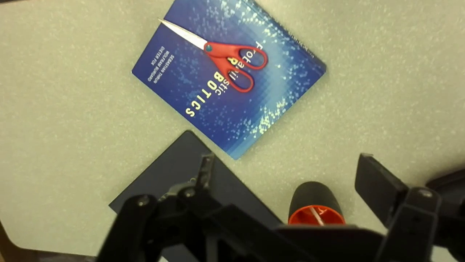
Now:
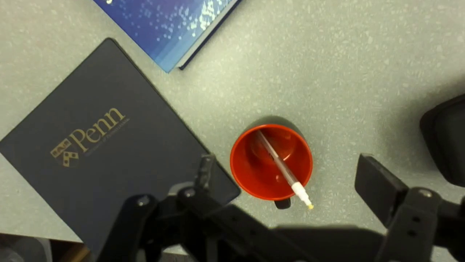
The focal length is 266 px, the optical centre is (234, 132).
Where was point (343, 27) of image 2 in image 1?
[364, 123]
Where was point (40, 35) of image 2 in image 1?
[135, 127]
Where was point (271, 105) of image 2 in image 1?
[311, 174]
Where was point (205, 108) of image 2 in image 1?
[260, 176]
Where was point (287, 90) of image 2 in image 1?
[323, 164]
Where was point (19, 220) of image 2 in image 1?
hidden
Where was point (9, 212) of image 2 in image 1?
hidden
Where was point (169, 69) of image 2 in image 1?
[237, 157]
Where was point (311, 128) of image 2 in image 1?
[342, 189]
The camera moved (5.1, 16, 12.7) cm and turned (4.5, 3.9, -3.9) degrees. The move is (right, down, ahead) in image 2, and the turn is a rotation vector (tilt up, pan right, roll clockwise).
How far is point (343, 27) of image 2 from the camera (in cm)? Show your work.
In image 1: (364, 123)
Lens distortion: small
Without the rotation = (364, 123) rotated by (-4.5, -3.9, 3.9) degrees = (342, 152)
Disparity in y = 152 - 27 = 125 px
Pixels from centre = 152 - 132 = 20 px
Depth = (focal length × move down - pixels from centre × move ahead) / disparity = (266 × 16 - 20 × 12.7) / 125 = (4256 - 254) / 125 = 4002 / 125 = 32.0 cm
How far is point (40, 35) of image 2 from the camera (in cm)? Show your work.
In image 1: (135, 127)
Lens distortion: small
Without the rotation = (135, 127) rotated by (-4.5, -3.9, 3.9) degrees = (114, 141)
Disparity in y = 141 - 35 = 106 px
Pixels from centre = 141 - 132 = 9 px
Depth = (focal length × move down - pixels from centre × move ahead) / disparity = (266 × 16 - 9 × 12.7) / 106 = (4256 - 114.3) / 106 = 4141.7 / 106 = 39.1 cm
